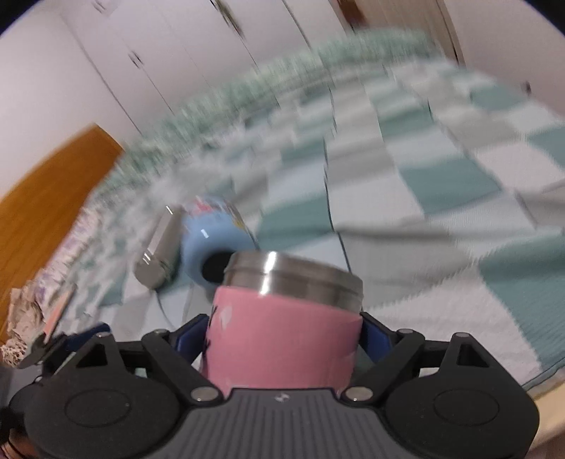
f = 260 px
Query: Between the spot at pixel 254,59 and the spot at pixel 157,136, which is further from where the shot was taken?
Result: the spot at pixel 254,59
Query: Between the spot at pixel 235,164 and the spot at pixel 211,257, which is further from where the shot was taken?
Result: the spot at pixel 235,164
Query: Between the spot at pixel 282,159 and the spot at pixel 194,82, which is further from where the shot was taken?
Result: the spot at pixel 194,82
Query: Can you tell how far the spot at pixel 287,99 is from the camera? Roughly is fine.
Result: 77 centimeters
